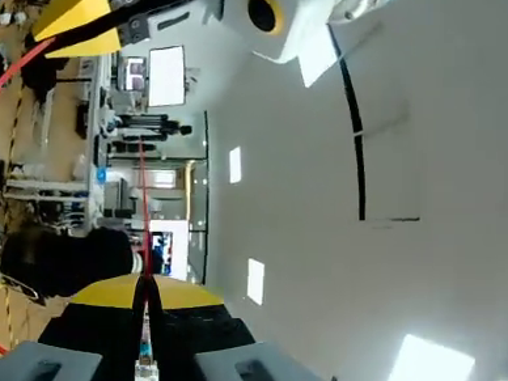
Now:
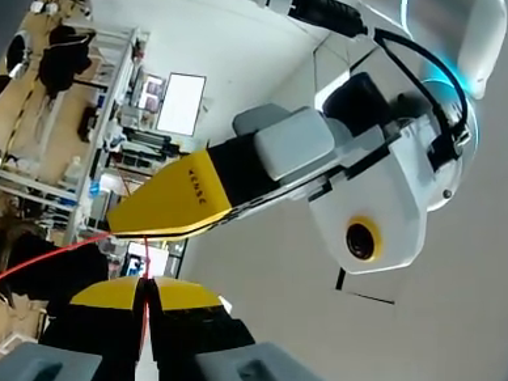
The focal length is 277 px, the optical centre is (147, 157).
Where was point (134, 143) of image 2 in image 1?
[132, 128]
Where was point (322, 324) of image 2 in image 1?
[355, 256]
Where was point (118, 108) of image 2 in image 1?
[107, 93]
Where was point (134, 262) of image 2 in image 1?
[157, 239]
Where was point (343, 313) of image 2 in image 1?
[369, 243]
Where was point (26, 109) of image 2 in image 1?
[20, 117]
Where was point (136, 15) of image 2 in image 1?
hidden
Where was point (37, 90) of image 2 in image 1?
[26, 97]
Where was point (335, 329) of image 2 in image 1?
[369, 258]
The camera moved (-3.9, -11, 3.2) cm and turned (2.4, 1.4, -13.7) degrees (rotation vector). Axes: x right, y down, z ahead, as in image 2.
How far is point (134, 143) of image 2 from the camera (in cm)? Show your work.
Match in image 1: (132, 128)
Lens distortion: small
Corrected for the turn = (132, 128) rotated by (-2.4, -1.4, 13.7) degrees = (131, 136)
Disparity in y = 136 - 143 = -7 px, too small to triangulate
Depth ≈ 435.7 cm
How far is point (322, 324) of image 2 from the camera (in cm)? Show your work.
Match in image 1: (355, 256)
Lens distortion: too large to triangulate
Depth ≈ 142.4 cm
